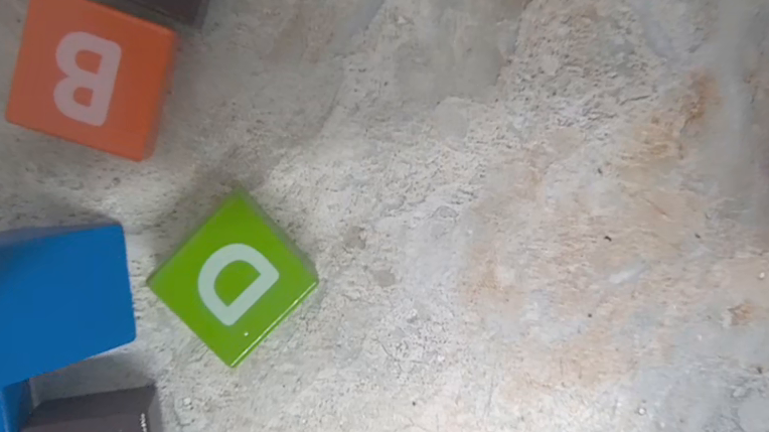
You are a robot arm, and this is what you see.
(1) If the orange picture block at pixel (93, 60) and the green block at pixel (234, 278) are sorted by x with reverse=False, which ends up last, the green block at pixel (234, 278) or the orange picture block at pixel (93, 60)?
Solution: The green block
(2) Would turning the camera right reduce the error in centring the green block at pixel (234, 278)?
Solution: No
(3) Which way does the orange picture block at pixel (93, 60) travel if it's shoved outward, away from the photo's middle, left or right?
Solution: Left
